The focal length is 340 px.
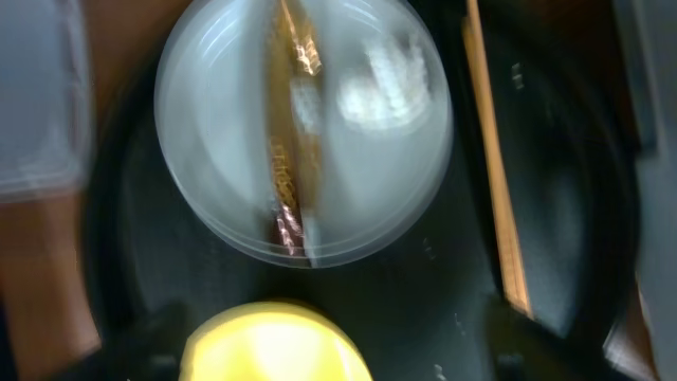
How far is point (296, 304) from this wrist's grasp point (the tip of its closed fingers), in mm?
154

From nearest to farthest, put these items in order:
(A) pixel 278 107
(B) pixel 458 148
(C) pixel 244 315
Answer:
(C) pixel 244 315
(A) pixel 278 107
(B) pixel 458 148

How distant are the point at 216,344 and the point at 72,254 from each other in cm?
13.3

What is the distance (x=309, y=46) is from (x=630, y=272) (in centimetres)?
26.0

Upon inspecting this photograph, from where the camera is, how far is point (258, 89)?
0.239 meters

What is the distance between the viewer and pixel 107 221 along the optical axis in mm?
230

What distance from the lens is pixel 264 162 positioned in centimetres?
24.0

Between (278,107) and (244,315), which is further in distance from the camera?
(278,107)

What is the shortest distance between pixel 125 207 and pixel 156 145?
1.88 inches

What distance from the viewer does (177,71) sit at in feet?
0.725

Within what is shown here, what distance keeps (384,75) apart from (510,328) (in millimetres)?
192

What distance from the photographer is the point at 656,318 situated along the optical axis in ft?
0.773

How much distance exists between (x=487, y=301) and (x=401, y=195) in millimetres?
96

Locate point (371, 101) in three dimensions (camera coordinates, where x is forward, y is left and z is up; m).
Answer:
(0.239, -0.023, 0.063)

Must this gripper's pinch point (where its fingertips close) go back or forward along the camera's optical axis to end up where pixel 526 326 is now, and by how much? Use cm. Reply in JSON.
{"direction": "back", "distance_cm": 2.0}

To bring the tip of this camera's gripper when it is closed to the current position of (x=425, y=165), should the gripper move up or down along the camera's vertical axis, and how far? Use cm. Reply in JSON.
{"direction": "up", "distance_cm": 5.1}

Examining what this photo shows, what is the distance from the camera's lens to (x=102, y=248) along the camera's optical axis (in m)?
0.228

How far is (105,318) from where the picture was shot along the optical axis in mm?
224

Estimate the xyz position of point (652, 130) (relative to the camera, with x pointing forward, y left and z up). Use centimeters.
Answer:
(21.5, -19.8, 3.8)

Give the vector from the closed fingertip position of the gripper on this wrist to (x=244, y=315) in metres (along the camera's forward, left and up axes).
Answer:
(0.102, 0.053, -0.038)

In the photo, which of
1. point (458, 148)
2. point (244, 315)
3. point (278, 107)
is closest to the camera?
point (244, 315)

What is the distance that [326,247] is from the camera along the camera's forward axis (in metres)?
0.239

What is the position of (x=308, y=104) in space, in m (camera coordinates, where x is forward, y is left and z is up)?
(0.227, 0.020, 0.058)

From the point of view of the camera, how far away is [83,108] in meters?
0.237

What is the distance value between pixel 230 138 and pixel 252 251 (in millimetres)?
80

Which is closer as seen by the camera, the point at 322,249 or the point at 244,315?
the point at 244,315
